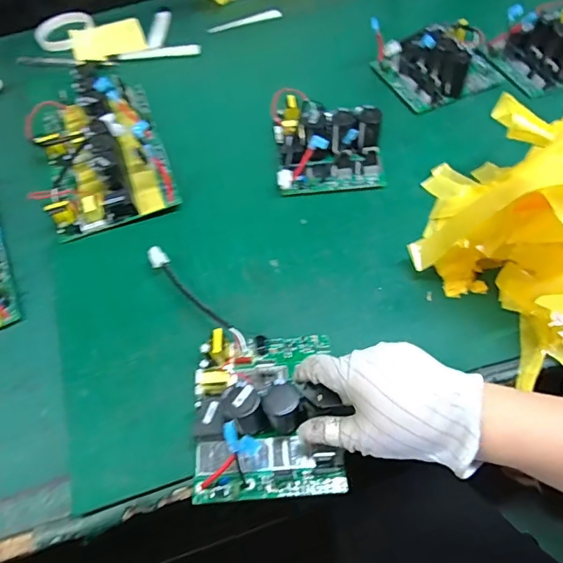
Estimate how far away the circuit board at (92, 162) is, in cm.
57.0
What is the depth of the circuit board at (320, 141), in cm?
55.3
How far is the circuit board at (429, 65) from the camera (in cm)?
62.1
